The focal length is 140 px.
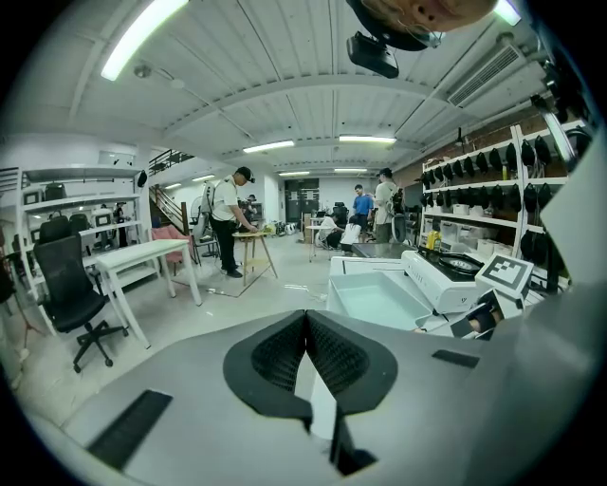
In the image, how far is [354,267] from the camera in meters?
0.547

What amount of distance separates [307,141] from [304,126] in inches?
26.90

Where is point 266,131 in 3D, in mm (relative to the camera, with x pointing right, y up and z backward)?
(-881, 2650, -2931)

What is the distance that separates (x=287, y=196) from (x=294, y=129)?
2.671 metres

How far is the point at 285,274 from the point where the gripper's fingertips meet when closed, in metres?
2.321

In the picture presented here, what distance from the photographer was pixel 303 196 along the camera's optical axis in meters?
5.303

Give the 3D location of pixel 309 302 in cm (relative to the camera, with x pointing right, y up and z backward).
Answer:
(7.5, -73.2, -160.6)

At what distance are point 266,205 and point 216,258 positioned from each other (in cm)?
273.4

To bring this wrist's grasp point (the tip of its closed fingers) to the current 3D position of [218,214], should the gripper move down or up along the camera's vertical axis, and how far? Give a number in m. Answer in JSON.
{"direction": "up", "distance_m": 0.411}

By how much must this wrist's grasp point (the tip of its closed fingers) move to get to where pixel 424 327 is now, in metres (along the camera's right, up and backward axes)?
(0.234, -0.120, -0.098)

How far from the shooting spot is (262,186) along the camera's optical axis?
16.048 feet

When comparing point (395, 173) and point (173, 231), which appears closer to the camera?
point (173, 231)

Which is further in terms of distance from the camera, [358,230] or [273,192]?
[273,192]

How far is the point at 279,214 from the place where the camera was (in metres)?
5.590

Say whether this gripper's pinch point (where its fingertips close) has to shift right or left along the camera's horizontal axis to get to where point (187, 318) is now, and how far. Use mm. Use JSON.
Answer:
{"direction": "left", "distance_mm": 1266}

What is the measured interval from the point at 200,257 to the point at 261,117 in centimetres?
348.4

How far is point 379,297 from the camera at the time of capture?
33.3cm

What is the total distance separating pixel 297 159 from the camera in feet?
16.033

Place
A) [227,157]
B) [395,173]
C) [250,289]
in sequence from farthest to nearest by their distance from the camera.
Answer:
1. [395,173]
2. [227,157]
3. [250,289]

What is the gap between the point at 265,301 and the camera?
5.273 ft

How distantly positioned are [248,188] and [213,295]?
4.242m

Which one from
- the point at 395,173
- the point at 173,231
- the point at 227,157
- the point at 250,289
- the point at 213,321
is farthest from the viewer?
the point at 395,173

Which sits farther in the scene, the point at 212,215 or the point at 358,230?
the point at 358,230

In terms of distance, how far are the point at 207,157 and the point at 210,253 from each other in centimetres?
280.6

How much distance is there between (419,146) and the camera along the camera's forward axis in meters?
2.951

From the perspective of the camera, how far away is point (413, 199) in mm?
3284

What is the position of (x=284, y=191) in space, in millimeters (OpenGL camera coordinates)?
(-747, 1914, -5376)
